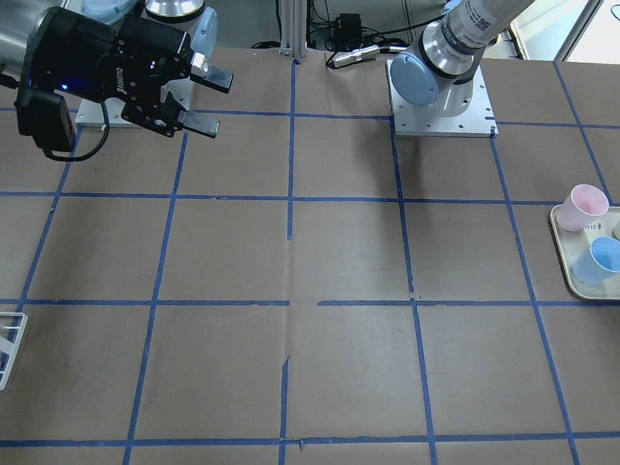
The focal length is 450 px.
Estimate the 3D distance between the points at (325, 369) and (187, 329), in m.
0.26
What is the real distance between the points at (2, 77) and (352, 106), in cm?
80.8
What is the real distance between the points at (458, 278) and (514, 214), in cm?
21.1
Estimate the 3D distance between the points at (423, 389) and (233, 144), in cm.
66.1
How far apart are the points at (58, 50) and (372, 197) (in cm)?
67.8
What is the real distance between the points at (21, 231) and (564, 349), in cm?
107.5
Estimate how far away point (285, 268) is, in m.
0.89
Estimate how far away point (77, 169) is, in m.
0.99
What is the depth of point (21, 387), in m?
0.76
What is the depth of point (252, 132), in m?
1.05
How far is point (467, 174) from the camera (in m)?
1.03
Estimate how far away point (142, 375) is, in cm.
77.3
